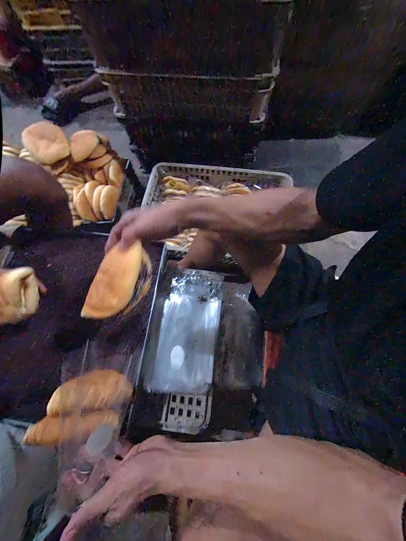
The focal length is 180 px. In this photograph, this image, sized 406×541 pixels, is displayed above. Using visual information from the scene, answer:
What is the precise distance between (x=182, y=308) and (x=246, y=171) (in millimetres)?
683

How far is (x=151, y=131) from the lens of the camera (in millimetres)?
799

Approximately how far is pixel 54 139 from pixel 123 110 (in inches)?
11.65

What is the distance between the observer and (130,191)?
854mm

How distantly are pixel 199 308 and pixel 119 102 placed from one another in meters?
0.885

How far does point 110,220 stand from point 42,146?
35.5cm

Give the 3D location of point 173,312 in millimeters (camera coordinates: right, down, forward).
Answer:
(-80, 111, 473)

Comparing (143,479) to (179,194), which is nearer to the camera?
(143,479)

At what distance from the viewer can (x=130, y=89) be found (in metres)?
0.659

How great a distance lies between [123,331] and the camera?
463 mm

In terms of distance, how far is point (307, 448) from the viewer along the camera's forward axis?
0.229 meters

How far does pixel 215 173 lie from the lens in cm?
82.4

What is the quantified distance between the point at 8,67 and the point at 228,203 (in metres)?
1.516

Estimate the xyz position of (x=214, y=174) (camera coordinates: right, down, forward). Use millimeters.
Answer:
(52, -447, 828)

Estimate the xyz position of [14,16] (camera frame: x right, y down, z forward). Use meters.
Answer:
(-0.997, -1.343, 0.939)

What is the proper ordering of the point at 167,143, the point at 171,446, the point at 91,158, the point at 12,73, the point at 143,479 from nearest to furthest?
the point at 143,479 < the point at 171,446 < the point at 91,158 < the point at 167,143 < the point at 12,73

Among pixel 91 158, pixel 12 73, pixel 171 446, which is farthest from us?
pixel 12 73

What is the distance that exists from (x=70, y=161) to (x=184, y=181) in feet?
1.553

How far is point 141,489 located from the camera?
21.6cm

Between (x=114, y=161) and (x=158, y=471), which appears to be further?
(x=114, y=161)

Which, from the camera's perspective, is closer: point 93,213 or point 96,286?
point 96,286

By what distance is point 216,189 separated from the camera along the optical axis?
849 millimetres

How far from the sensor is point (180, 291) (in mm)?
488
